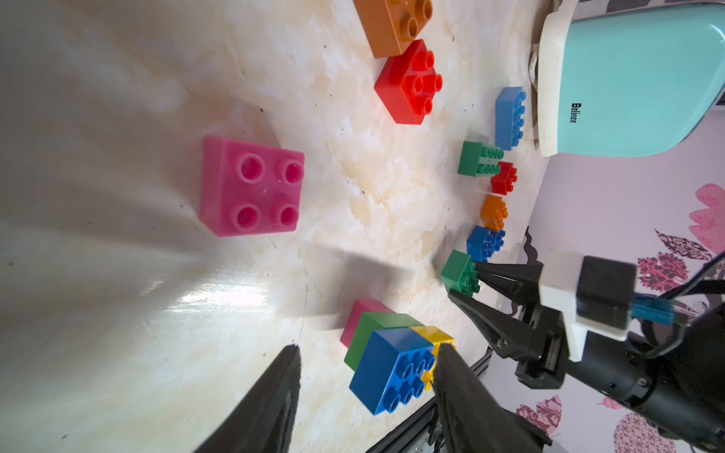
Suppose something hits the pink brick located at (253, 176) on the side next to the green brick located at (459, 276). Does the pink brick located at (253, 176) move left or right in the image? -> Left
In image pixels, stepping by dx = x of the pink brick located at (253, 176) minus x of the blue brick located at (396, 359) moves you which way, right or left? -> Left
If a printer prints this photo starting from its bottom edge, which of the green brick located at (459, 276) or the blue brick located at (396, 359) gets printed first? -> The blue brick
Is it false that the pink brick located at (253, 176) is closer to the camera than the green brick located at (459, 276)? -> No
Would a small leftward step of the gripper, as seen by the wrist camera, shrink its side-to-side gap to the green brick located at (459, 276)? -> No
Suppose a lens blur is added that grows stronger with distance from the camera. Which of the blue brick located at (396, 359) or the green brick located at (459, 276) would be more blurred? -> The green brick
